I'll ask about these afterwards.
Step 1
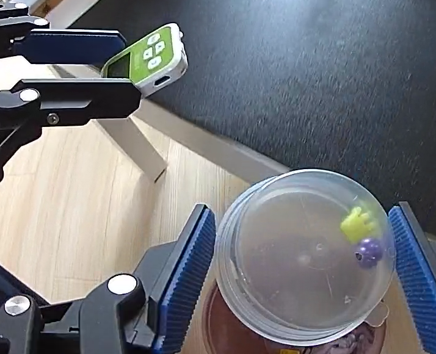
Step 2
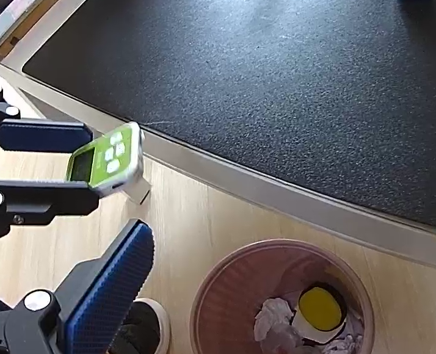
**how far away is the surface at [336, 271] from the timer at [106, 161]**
15.1 inches.

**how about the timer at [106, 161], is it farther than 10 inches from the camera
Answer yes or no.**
No.

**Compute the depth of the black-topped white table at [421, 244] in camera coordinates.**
6.8 inches.

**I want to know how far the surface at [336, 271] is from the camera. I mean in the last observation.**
18.6 inches.

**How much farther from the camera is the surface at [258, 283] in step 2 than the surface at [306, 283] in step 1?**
17.1 inches.

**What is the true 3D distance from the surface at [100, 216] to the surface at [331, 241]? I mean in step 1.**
30.0 inches.

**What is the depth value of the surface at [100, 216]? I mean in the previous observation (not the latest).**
31.7 inches.

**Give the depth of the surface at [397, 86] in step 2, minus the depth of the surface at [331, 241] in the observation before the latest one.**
3.9 inches.

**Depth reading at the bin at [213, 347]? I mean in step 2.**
17.6 inches.

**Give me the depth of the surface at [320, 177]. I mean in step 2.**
7.7 inches.

